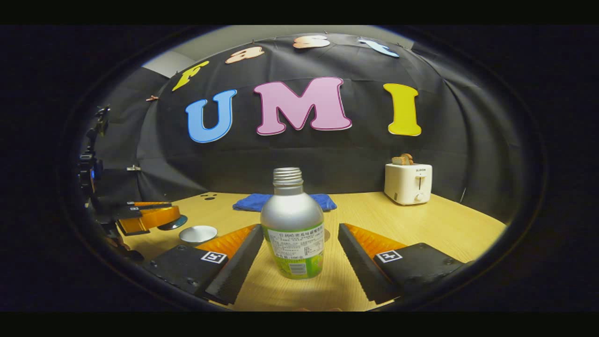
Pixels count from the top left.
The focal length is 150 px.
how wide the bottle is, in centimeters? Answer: 6.5
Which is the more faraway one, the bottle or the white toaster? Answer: white toaster
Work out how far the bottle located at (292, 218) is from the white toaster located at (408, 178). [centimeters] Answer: 43.2
